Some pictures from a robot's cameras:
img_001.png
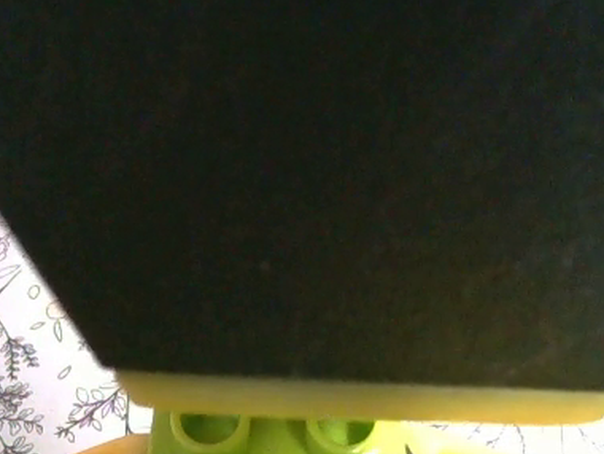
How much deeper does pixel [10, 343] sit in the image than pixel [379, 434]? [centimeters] 13.2 centimetres
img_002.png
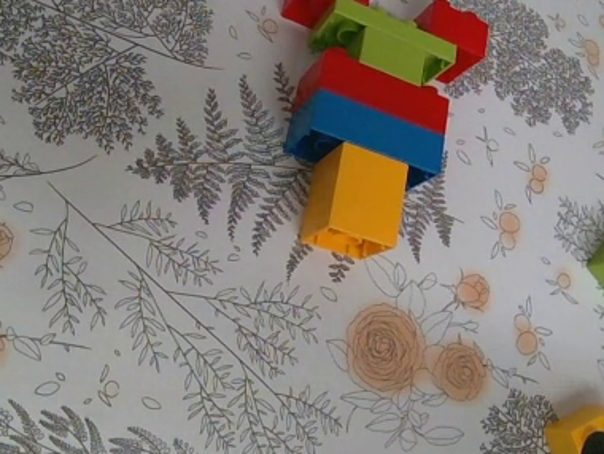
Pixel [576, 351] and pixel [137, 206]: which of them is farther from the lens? pixel [576, 351]
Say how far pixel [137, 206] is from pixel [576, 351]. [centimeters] 23.2 centimetres
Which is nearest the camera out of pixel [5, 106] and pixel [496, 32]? pixel [5, 106]
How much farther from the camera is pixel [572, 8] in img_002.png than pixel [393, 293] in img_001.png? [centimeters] 34.4 centimetres
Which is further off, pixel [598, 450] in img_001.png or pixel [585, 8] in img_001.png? pixel [598, 450] in img_001.png
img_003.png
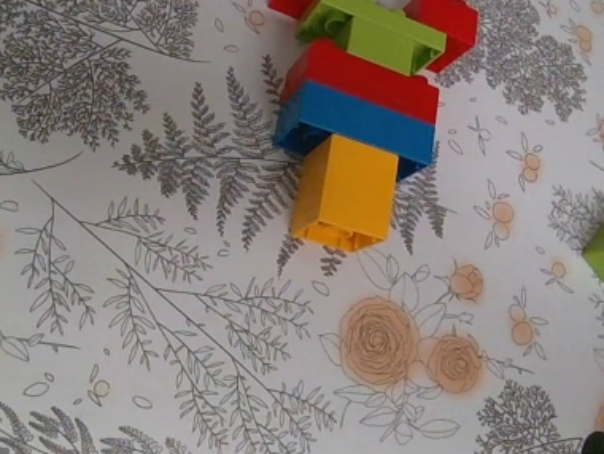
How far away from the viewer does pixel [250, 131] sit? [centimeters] 27.9 centimetres
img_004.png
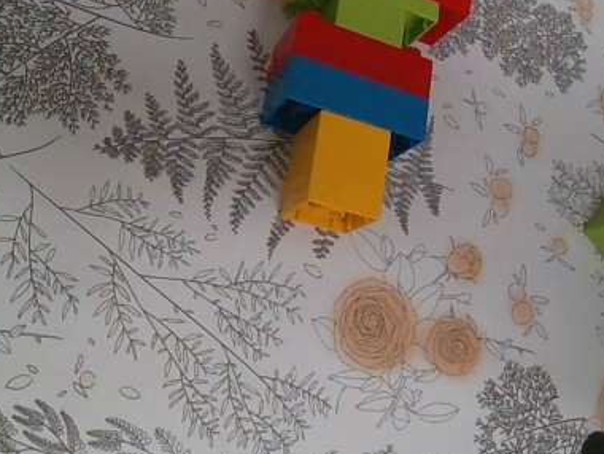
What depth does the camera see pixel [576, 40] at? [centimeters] 35.3 centimetres
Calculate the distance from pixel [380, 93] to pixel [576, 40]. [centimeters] 16.1 centimetres
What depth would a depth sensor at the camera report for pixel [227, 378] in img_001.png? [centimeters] 4.3 centimetres
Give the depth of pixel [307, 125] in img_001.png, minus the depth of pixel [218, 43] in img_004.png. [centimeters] -24.2 centimetres
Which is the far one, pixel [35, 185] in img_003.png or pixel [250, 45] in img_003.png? pixel [250, 45] in img_003.png
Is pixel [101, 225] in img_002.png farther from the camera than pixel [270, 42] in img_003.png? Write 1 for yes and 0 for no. 0
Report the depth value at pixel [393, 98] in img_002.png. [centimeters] 27.4 centimetres
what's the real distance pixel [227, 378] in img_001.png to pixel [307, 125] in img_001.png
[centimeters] 2.1 centimetres
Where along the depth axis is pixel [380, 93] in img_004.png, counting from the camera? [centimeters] 25.7 centimetres
